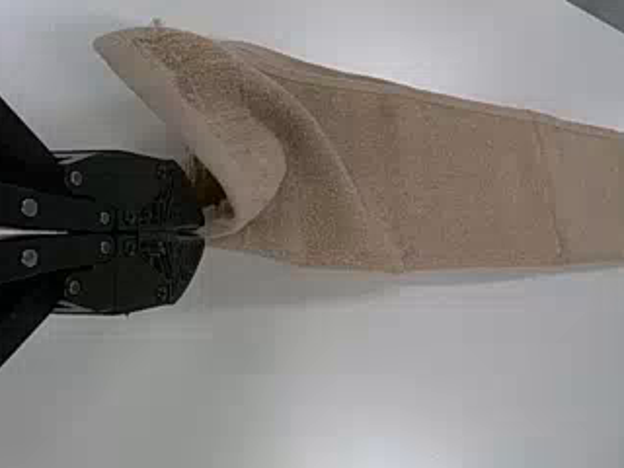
the surface at (385, 116) distance from lens: 36.3cm
camera range to the surface at (375, 287): 35.2cm
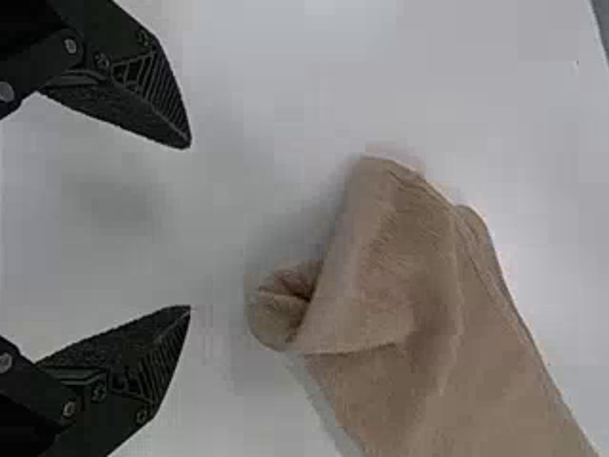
the surface at (379, 141) distance from lens: 28.6cm
camera range to the surface at (463, 240): 29.5cm
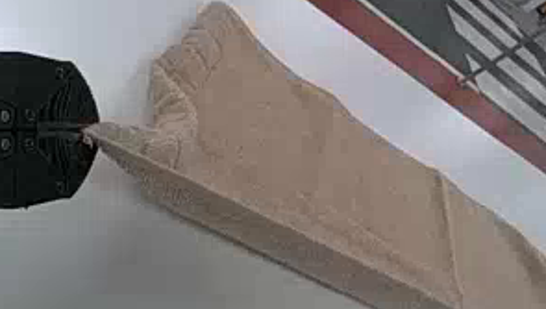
the surface at (219, 30) distance from lens: 42.8cm
camera range to the surface at (496, 150): 75.5cm
